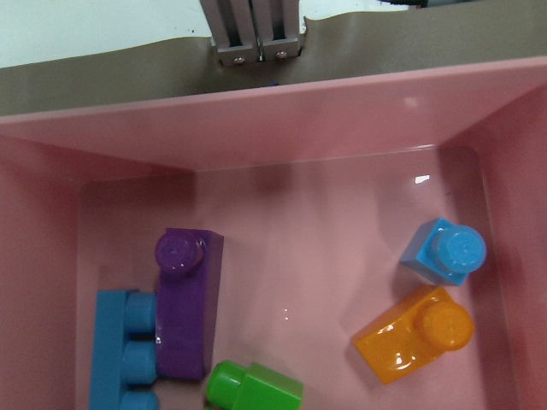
[INFO] range to the spot at x=523, y=27 (m): 0.305
[INFO] the spot at x=197, y=337 distance from lens (m): 0.251
[INFO] the spot at x=67, y=92 range from camera (m): 0.327
[INFO] depth margin the spot at x=320, y=194 over the spot at x=239, y=115 (m): 0.072
